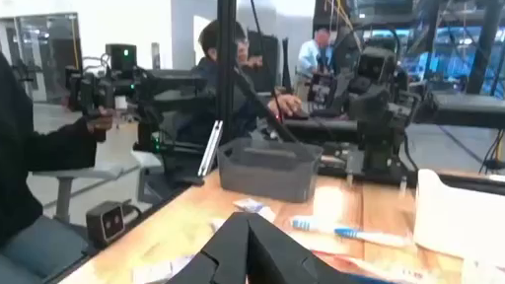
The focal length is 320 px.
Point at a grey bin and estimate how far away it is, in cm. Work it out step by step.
Pixel: (272, 180)
Edge pixels: (218, 162), (315, 175)
Apparent size = √((315 - 218)² + (175 - 162)²) = 98 px
True size ≈ 18.8 cm
Distance = focal length × true size / apparent size = 320 × 18.8 / 98 = 61.4 cm
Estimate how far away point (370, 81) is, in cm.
55.7
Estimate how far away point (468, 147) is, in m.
3.436
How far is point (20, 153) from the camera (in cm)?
62.9
